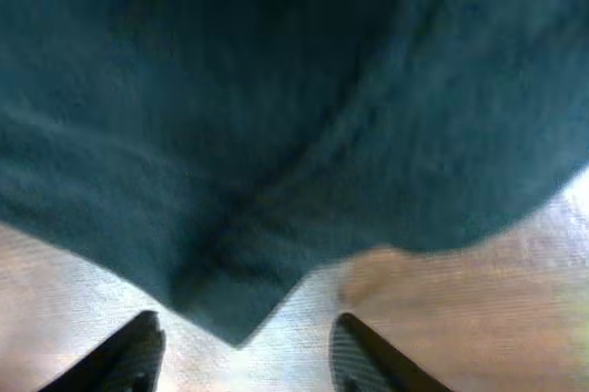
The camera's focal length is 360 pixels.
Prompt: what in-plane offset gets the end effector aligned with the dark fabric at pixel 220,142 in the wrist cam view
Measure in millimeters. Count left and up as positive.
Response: (5, 51)

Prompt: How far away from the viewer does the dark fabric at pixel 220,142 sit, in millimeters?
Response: 72

